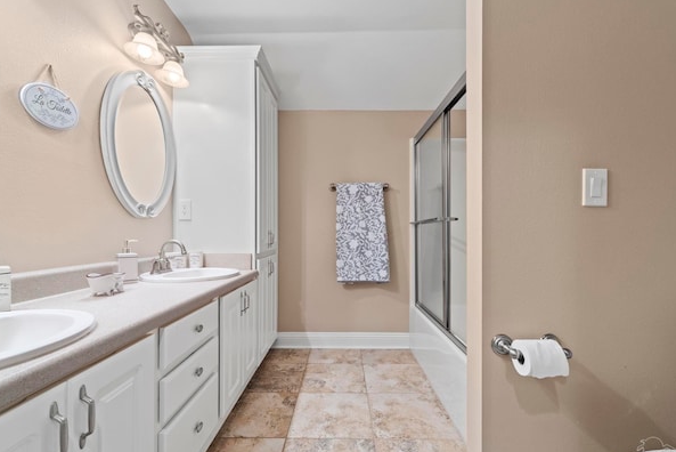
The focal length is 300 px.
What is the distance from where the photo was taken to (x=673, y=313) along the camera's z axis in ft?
3.31

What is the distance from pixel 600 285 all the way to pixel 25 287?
189 centimetres

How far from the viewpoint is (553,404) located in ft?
3.28

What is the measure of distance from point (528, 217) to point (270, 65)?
2151 mm

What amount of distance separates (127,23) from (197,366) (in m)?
1.69

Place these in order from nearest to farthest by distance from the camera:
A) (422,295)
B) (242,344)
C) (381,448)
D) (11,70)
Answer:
(11,70) < (381,448) < (242,344) < (422,295)

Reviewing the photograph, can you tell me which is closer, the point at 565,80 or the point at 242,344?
the point at 565,80

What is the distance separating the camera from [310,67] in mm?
2350

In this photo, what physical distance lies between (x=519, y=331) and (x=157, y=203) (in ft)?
5.98

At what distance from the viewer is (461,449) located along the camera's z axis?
1354 mm

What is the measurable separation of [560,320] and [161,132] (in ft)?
6.89

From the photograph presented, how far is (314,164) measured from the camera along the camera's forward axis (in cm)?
264

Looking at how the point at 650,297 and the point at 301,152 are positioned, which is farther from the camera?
the point at 301,152

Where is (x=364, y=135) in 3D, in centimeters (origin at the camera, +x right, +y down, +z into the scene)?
(23, -80, 265)

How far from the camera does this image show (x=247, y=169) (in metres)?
1.87

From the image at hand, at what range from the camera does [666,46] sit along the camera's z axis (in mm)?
1008

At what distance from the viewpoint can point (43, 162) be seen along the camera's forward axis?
1.06m

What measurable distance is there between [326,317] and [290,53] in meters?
2.14

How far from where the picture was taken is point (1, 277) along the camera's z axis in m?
0.81

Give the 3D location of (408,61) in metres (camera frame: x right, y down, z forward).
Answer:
(0.54, -1.25, 2.29)

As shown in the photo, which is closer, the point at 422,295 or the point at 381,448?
the point at 381,448

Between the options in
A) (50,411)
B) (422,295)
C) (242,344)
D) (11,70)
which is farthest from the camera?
(422,295)

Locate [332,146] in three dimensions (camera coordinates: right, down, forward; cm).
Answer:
(-5, -70, 265)
